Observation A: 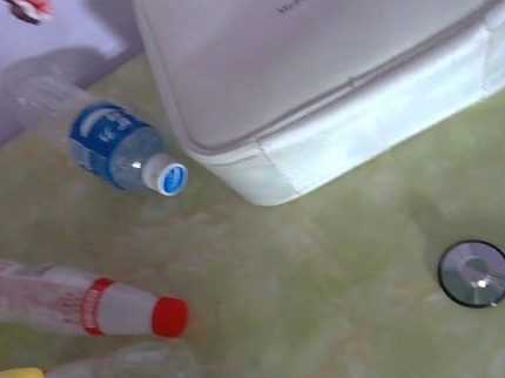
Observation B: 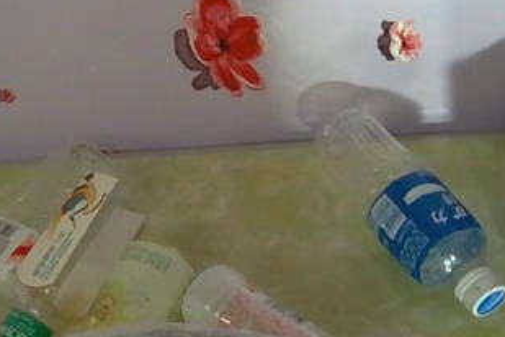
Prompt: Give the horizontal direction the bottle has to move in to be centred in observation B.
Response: Left.

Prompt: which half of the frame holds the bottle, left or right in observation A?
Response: Left.

